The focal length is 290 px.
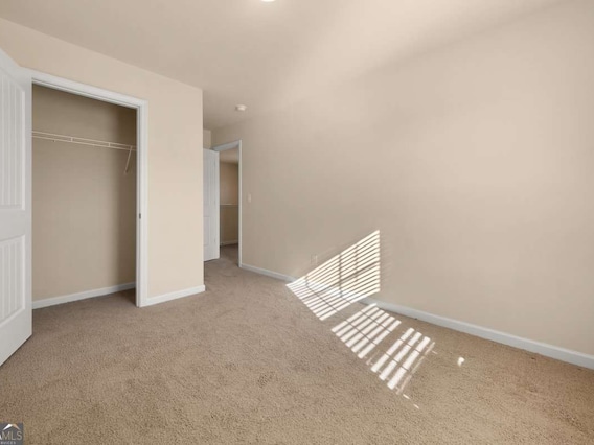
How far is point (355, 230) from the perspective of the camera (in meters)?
3.29

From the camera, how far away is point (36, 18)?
7.07ft

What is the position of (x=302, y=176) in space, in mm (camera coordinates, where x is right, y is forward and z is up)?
(76, 3837, 616)

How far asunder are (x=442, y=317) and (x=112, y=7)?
3.61m

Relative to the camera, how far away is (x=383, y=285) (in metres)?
3.06

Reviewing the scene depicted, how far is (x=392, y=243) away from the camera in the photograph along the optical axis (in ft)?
9.72

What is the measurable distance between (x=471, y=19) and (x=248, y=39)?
174 centimetres

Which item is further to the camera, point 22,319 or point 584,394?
point 22,319

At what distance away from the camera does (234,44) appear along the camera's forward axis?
99.0 inches

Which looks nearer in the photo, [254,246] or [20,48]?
[20,48]

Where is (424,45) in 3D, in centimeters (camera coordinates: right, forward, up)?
(112, 256, 156)

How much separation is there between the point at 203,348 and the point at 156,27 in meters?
2.52

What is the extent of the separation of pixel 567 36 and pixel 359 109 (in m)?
1.67

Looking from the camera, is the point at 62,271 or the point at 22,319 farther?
the point at 62,271

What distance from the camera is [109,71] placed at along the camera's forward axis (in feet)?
8.96

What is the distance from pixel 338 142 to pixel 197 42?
1.75 m

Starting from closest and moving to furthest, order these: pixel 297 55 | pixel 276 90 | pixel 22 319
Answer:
pixel 22 319
pixel 297 55
pixel 276 90

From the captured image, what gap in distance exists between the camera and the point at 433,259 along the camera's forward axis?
106 inches

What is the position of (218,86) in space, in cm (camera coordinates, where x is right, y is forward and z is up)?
(-92, 337, 160)

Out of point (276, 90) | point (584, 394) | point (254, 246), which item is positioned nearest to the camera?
point (584, 394)

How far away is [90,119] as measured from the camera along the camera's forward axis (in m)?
3.30

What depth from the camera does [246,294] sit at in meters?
3.49

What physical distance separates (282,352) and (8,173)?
228 centimetres
